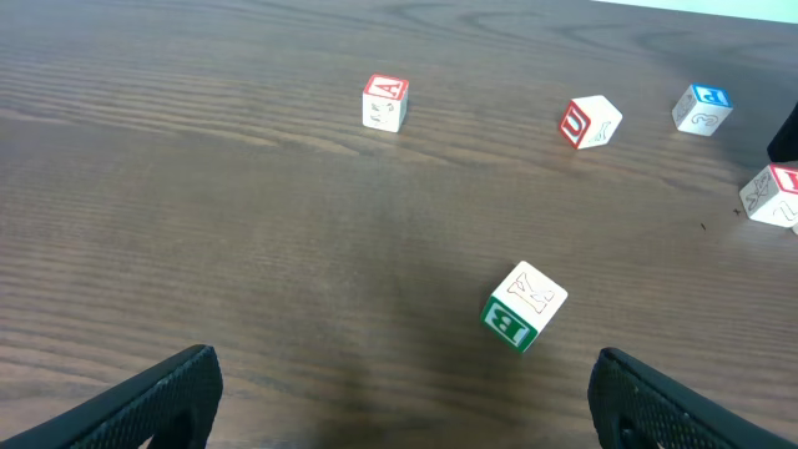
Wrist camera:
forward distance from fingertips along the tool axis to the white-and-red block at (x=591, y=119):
9.6 in
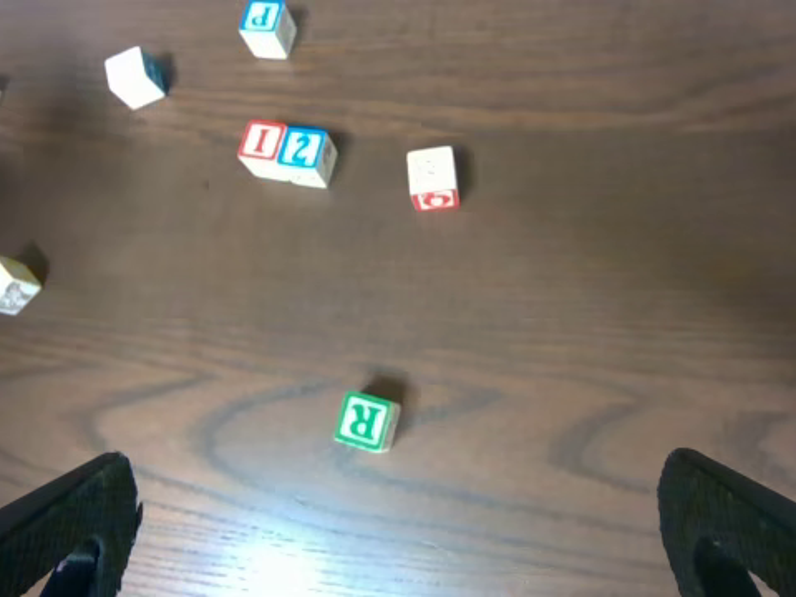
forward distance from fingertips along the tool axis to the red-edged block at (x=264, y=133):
12.5 in
